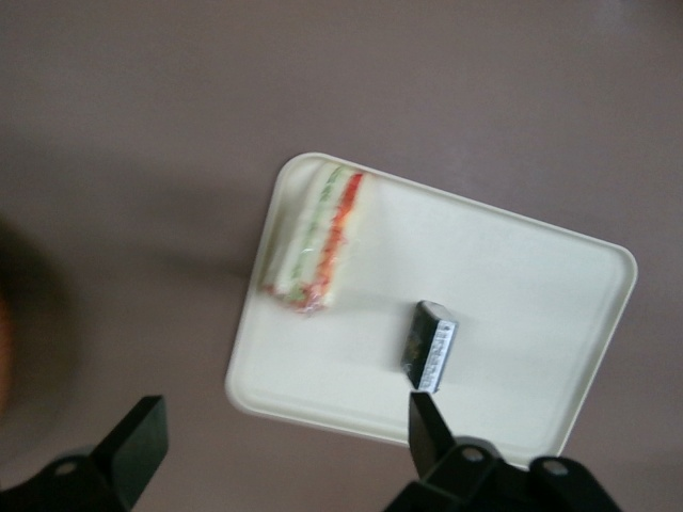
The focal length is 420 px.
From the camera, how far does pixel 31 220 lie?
38.0 centimetres

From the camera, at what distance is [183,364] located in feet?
1.381

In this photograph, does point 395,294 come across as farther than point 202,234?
Yes

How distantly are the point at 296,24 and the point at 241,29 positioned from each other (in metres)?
0.048

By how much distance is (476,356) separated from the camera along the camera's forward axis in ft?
1.453

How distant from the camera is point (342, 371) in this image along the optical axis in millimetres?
435

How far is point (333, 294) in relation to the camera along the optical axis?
0.418 metres

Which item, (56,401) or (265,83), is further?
(56,401)

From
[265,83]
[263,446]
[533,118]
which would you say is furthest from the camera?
[263,446]

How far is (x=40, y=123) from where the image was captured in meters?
0.365

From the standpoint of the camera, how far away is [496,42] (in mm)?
384

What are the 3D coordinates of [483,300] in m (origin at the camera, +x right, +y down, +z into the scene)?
(0.145, 0.040, 0.431)

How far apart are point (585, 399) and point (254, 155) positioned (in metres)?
0.446

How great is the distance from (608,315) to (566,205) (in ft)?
0.439

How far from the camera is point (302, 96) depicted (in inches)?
14.93

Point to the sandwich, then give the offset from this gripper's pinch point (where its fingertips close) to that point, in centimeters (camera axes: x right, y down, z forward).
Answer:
[314, 250], offset (-1.4, -6.2, 19.0)

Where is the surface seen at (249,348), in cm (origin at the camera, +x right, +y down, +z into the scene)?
(-9.7, 8.8, 42.1)

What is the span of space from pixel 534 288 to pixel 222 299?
12.64 inches
